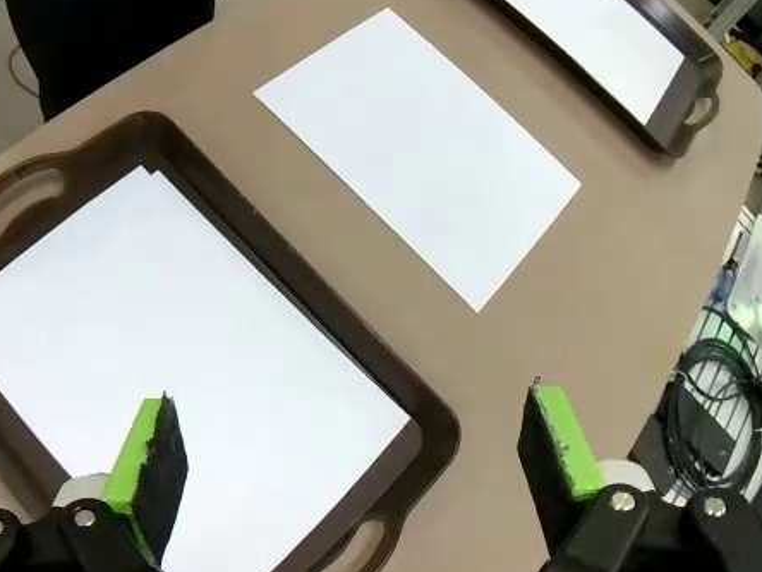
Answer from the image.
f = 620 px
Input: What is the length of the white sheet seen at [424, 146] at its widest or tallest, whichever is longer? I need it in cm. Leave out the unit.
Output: 29.4
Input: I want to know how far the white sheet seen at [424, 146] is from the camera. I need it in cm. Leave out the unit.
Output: 61.2
